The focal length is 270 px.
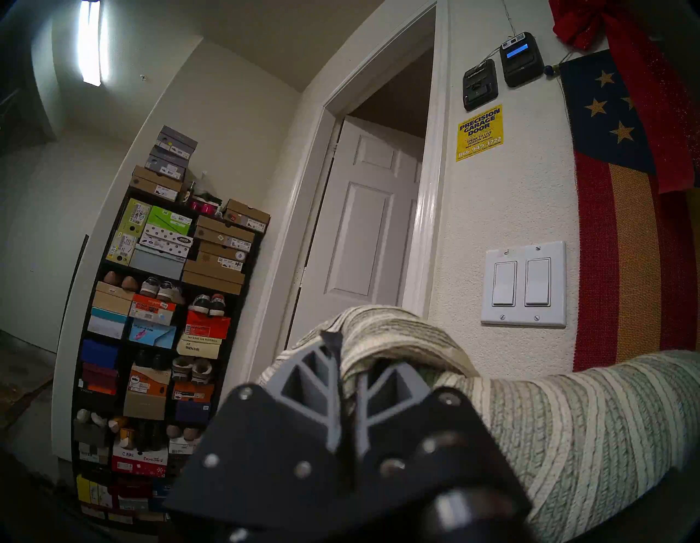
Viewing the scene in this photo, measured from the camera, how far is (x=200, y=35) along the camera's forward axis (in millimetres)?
1629

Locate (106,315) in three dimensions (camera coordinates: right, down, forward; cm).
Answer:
(-109.0, 20.4, 103.8)

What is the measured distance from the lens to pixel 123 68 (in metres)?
1.89

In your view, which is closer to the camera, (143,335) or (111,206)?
(143,335)

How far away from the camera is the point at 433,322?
17.81 inches

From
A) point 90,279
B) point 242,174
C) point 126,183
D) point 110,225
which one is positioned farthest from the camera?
point 242,174

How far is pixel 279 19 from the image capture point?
1495 mm

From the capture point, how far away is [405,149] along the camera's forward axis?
147.6 centimetres

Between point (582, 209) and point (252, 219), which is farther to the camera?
point (252, 219)

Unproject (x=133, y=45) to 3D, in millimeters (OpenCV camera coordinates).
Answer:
(-1843, -1925, 1652)

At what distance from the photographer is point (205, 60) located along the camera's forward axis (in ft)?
5.41

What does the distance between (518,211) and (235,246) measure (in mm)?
1341

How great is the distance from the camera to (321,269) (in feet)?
4.08

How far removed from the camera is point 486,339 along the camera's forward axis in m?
0.37

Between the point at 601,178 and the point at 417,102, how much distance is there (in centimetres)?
129.9

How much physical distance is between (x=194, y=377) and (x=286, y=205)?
0.99 metres

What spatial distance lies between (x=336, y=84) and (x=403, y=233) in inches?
35.90

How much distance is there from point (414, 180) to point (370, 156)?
275 millimetres

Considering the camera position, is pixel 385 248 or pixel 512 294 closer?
pixel 512 294

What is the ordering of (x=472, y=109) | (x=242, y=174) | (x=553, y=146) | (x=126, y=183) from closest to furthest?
(x=553, y=146)
(x=472, y=109)
(x=126, y=183)
(x=242, y=174)

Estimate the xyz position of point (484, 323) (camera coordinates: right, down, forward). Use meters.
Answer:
(0.202, 0.079, 0.380)

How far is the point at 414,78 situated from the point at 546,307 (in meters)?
1.30

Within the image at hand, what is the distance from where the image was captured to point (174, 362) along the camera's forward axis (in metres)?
1.20
